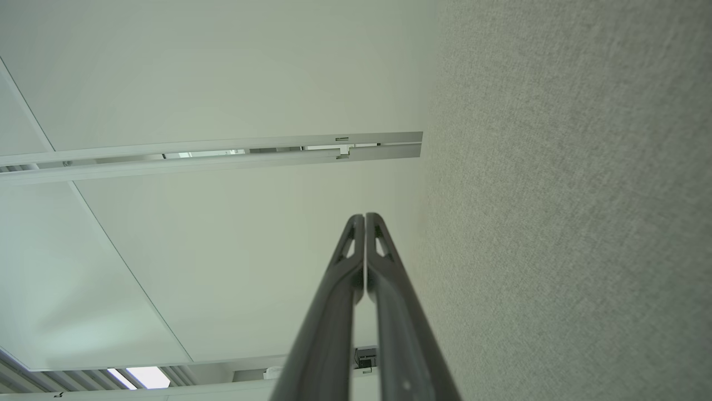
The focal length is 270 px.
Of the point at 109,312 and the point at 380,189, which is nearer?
the point at 380,189

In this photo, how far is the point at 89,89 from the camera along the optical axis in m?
0.628

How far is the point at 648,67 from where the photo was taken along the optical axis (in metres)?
0.108

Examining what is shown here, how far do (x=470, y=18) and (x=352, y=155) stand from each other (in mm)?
534

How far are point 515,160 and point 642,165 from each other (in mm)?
82

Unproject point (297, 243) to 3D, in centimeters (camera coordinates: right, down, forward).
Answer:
(-19.5, 15.0, 93.2)

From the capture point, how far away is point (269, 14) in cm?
58.0

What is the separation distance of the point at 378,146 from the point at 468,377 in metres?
0.587

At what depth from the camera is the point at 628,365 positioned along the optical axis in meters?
0.124

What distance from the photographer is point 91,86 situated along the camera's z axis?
0.624 m

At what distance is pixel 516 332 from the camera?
20.2 centimetres

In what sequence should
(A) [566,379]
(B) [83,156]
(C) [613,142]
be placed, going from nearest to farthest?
(C) [613,142], (A) [566,379], (B) [83,156]

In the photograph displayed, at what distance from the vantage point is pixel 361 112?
27.93 inches

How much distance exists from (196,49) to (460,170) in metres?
0.639

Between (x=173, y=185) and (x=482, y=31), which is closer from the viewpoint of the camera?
(x=482, y=31)

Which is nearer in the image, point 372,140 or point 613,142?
point 613,142

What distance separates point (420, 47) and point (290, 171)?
460 millimetres

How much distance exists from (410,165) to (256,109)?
44.0 centimetres

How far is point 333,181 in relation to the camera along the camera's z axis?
81.4 cm

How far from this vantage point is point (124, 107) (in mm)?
657

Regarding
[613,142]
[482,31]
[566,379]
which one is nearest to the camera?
[613,142]

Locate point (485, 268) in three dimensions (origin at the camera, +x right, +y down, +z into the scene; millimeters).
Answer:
(113, 60, 238)

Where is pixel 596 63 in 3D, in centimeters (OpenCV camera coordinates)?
(11.9, -6.6, 13.1)
